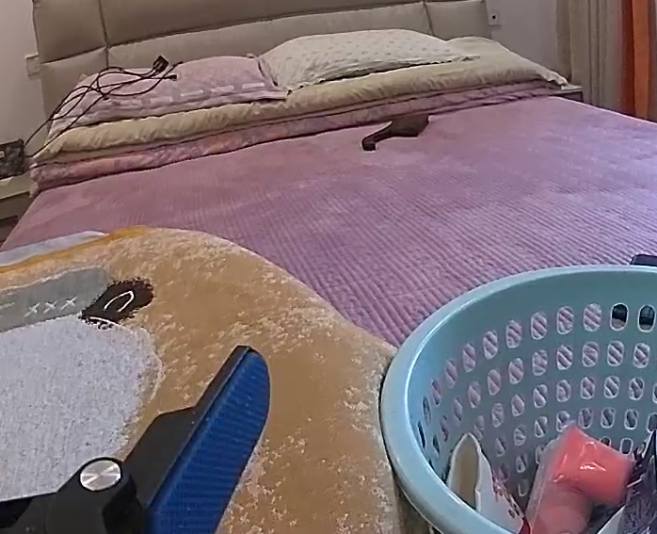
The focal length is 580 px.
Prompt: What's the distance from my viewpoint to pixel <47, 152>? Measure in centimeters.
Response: Approx. 155 cm

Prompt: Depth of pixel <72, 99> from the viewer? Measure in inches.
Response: Approx. 66 in

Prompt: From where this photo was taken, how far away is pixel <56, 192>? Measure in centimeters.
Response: Approx. 148 cm

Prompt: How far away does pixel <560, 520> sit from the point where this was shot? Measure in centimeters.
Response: Approx. 35 cm

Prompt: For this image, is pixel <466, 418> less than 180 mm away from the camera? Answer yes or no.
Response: No

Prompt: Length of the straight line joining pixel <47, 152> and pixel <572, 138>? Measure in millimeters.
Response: Approx. 1459 mm

